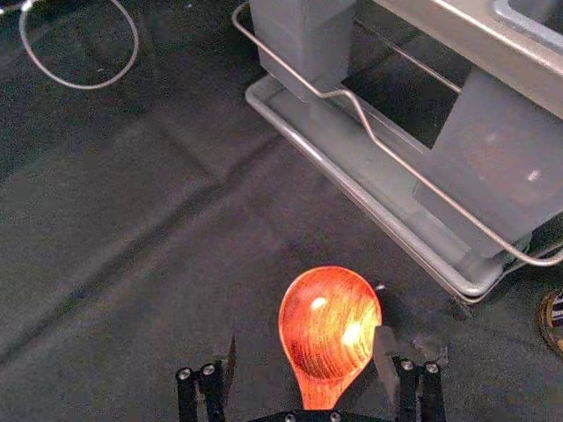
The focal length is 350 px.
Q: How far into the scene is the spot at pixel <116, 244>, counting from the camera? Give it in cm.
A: 27.0 cm.
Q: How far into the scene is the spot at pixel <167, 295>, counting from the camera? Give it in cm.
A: 25.1 cm.
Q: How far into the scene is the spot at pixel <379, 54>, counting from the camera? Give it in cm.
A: 32.2 cm.
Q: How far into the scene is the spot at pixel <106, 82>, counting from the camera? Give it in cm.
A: 30.8 cm.
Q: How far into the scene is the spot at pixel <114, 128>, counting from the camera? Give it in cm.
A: 31.4 cm.
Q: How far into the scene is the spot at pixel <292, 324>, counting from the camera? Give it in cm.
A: 21.2 cm.
